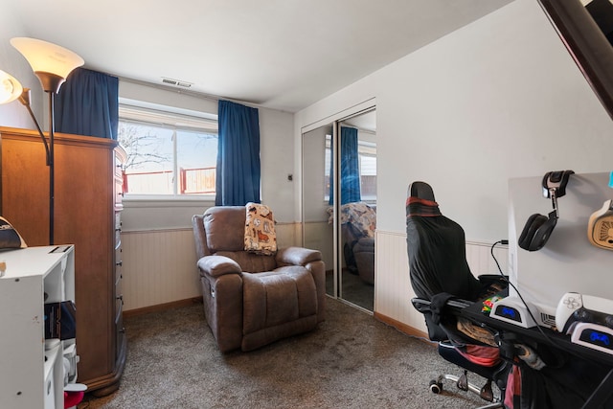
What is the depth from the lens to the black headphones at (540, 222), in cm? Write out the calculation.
Opposite edges: (561, 170), (529, 251)
Physical span parallel to the image plane ~ 26.1 cm
Span in pixels = sqrt((561 - 529)**2 + (251 - 170)**2) = 87 px
Focal length ~ 270 px
Distance = focal length * physical span / span in pixels = 270 * 26.1 / 87 = 81.0 cm
